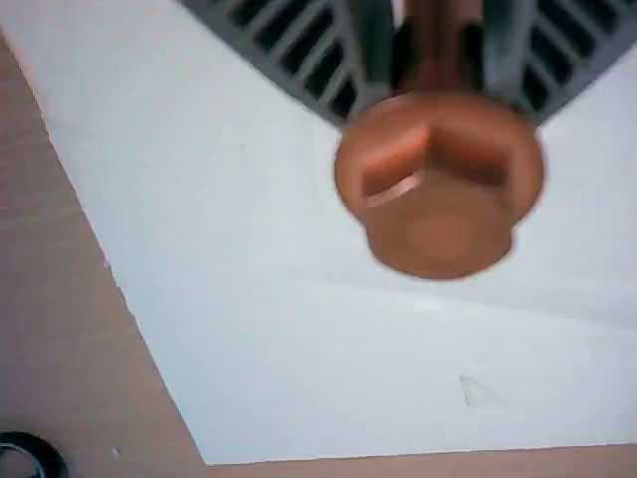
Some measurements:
Prompt: Could you estimate how far the spot at pixel x=55, y=409 is from the camera in metres? Just the number.
Response: 0.213

Prompt: What's the depth of the spot at pixel x=190, y=461 in this frame in metres? Just the number.
Response: 0.226

Prompt: Say the depth of the spot at pixel x=400, y=439. Give it in metres. Just the number.
Response: 0.248

